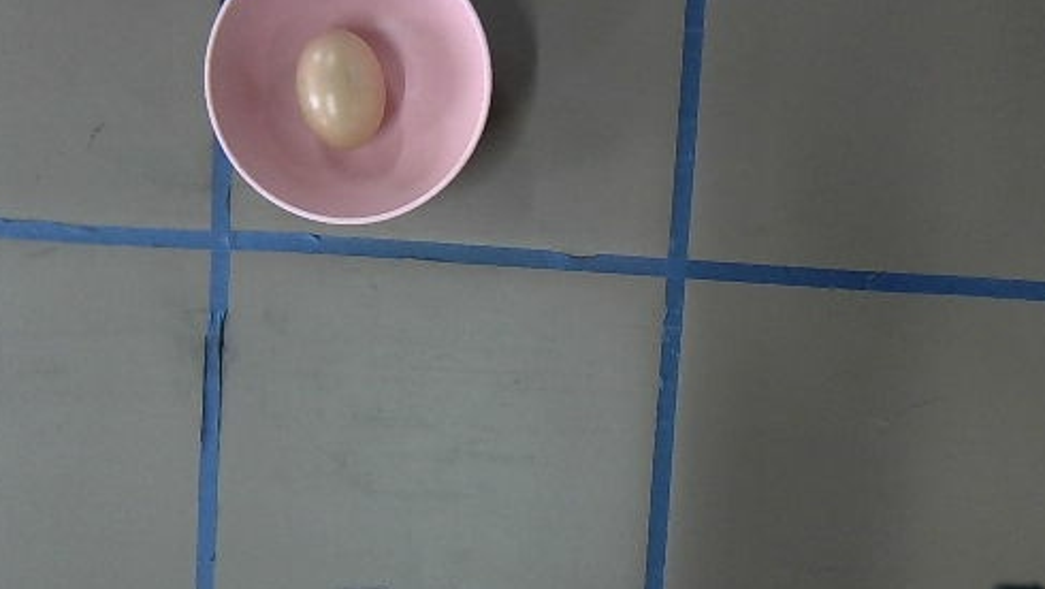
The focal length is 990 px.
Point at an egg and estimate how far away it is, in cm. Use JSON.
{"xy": [340, 77], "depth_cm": 48.0}
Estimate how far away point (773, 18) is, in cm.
50.3
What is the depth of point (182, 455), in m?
0.529
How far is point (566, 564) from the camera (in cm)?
52.2
